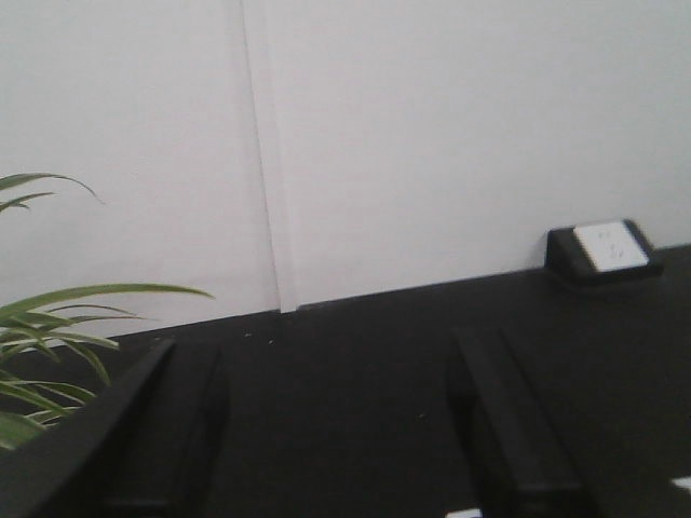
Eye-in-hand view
Determine whether the point at (167, 103) or the point at (636, 179) is closer to the camera. The point at (167, 103).
how far past the point at (366, 362) is the point at (303, 258), depth-wise
(in millimeters) Approx. 114 mm.
Q: distance between the point at (241, 259) and the point at (366, 362)? (in millimeters) Approx. 239 mm.
How far does the camera sit from the point at (514, 140)? (in millimeters) Approx. 799 mm.
How long would a straight line from the point at (303, 258) to the point at (405, 189) be? (in millimeters) Approx. 184 mm.
What's the z-distance of the point at (241, 259) from the camera? (in millimeters) Approx. 779 mm.
What's the as-the-crow-flies distance from the point at (636, 179) to the point at (514, 140)? (in millimeters) Approx. 239 mm.
